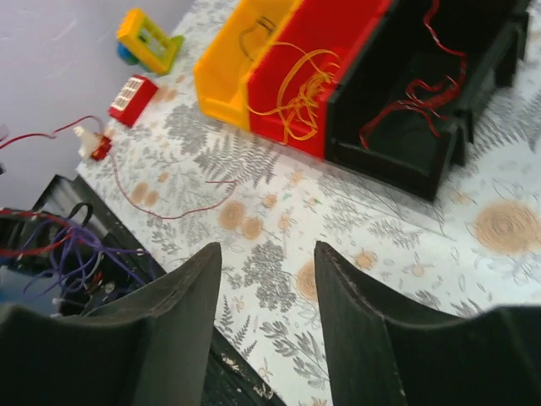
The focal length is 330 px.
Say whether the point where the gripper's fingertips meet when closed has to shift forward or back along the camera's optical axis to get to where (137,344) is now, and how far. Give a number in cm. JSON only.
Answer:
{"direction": "back", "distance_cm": 9.2}

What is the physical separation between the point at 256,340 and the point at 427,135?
271 millimetres

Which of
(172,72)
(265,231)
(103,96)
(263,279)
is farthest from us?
(103,96)

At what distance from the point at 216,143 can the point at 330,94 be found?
23.0 cm

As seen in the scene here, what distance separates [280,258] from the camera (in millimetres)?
367

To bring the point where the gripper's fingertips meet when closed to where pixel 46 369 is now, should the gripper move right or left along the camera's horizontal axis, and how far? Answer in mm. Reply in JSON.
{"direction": "left", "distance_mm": 26}

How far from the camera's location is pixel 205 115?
503mm

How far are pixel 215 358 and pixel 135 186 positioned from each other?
33.3 cm

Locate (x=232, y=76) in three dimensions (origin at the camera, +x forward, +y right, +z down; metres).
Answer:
(0.506, -0.059, -0.199)

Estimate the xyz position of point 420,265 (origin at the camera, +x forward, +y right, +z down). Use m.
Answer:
(0.291, 0.132, 0.051)

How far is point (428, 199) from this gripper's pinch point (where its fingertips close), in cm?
18.8

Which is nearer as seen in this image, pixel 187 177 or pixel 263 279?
pixel 263 279

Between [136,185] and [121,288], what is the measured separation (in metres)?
0.178

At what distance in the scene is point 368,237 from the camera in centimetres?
32.5

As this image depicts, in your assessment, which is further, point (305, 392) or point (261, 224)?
point (261, 224)

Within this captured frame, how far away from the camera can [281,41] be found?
1.295ft

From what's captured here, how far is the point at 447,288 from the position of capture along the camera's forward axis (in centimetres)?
27.4

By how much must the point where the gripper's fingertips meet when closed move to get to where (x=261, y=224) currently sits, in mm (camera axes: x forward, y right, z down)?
(249, -10, 2)

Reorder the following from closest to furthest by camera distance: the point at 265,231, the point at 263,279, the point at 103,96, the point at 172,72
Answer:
1. the point at 263,279
2. the point at 265,231
3. the point at 172,72
4. the point at 103,96

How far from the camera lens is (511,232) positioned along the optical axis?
0.266 m

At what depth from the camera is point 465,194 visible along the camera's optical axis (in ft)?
0.968

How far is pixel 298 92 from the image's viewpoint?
43.8cm

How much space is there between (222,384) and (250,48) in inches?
17.93

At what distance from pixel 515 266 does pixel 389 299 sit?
0.237 meters

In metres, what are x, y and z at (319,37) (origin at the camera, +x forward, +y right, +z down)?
(0.428, 0.064, -0.219)

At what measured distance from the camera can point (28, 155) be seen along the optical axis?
686mm

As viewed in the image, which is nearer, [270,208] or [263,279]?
[263,279]
